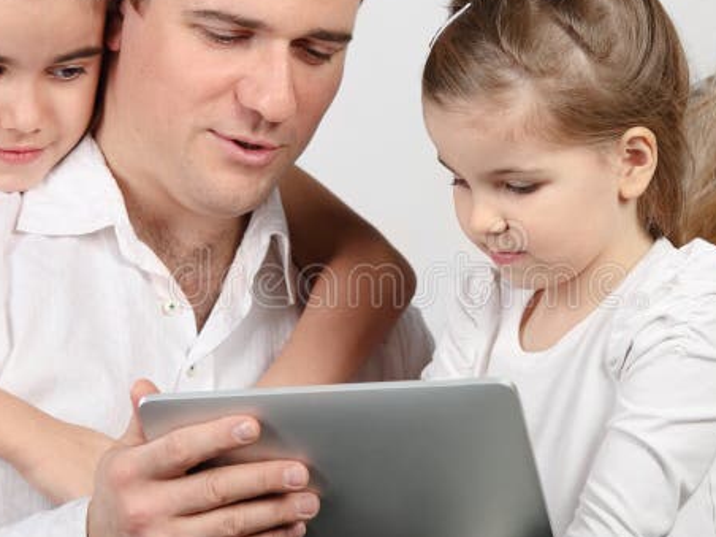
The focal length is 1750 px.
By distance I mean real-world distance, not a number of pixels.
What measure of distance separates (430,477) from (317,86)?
763 mm

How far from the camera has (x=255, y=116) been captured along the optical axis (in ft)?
7.70

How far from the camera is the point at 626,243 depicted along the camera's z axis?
7.51ft

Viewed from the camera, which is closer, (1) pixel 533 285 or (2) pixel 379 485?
(2) pixel 379 485

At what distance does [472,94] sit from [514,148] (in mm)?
89

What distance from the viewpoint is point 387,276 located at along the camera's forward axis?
2.65 m

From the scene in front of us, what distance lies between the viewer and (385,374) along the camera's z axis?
2.73m

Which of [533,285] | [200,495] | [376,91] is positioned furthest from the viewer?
[376,91]

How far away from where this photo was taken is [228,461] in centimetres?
185

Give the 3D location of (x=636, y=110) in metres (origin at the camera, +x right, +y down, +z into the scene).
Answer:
(0.36, -0.21, 2.26)

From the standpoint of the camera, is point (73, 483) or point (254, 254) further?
point (254, 254)

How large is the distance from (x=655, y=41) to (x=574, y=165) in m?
0.21

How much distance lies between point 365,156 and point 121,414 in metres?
1.55

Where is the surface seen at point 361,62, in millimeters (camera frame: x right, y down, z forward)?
(9, -449, 3807)

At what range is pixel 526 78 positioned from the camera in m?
2.20

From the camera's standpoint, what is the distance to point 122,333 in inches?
94.9

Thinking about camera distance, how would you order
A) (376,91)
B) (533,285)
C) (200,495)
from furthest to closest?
(376,91) → (533,285) → (200,495)

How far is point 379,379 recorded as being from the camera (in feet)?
8.92

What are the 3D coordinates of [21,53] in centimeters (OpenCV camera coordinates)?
(-45, -29, 237)

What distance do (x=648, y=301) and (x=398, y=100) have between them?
170cm

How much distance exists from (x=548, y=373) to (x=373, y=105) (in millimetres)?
1633

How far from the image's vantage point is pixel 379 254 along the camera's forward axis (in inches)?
105
